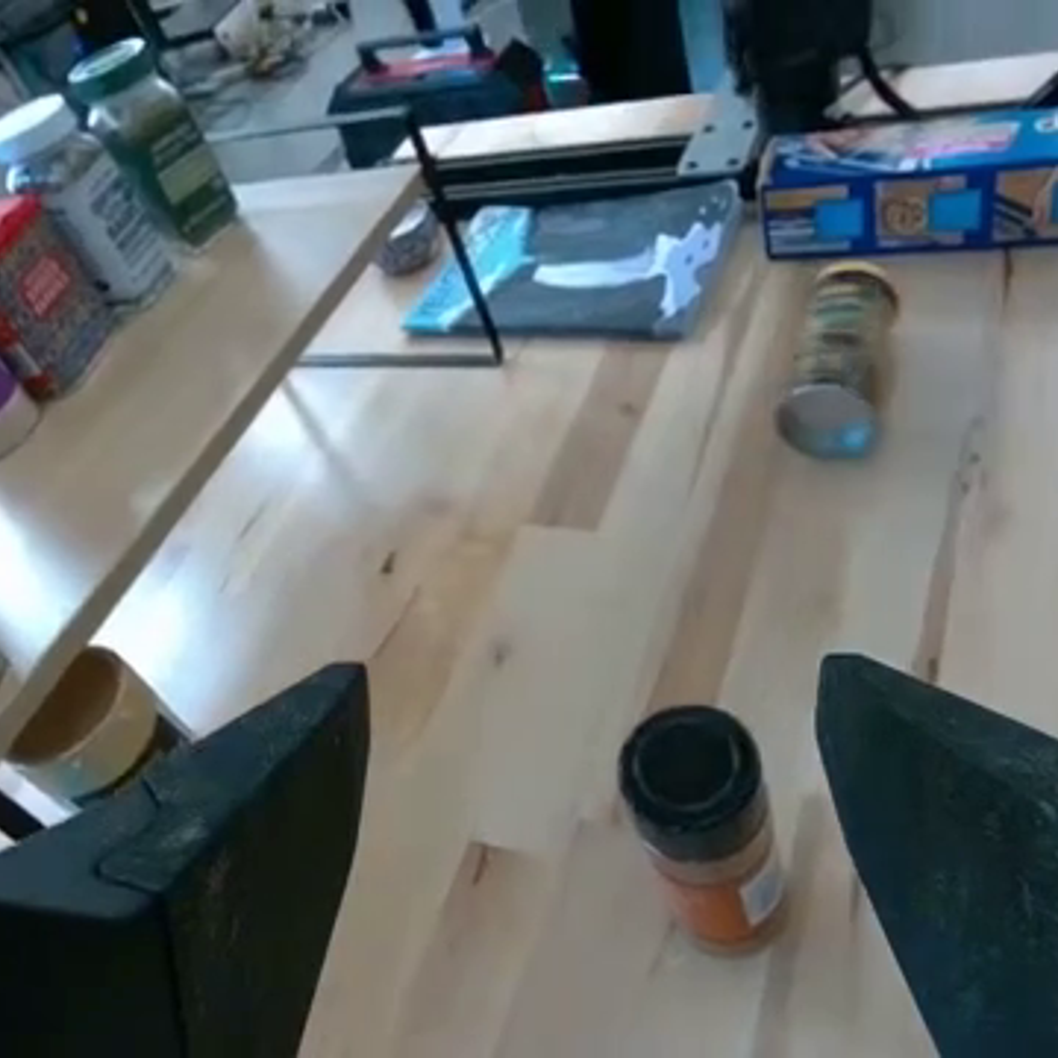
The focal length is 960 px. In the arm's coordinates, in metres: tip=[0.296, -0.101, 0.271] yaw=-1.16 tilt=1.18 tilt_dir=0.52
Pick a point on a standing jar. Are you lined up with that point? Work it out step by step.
Standing jar: pixel (692, 824)
Where the gripper would land if lowered straight down: below the image
Offset right in the image ≈ 0.004 m
Offset up in the image ≈ 0.081 m
Image right, in the arm's axes = (cos(yaw), sin(yaw)) = (cos(-1.16), sin(-1.16)) = (0.399, -0.917)
Image up, in the arm's axes = (-sin(yaw), cos(yaw)) = (0.917, 0.399)
Move = offset right × image right + offset up × image up = 0.004 × (0.399, -0.917) + 0.081 × (0.917, 0.399) = (0.076, 0.029) m
Target = tip + move = (0.296, -0.101) + (0.076, 0.029) = (0.372, -0.072) m
Distance to move = √(0.076² + 0.029²) = 0.081 m
Lined up (within 0.02 m)? 0.081 ≥ 0.02, so no
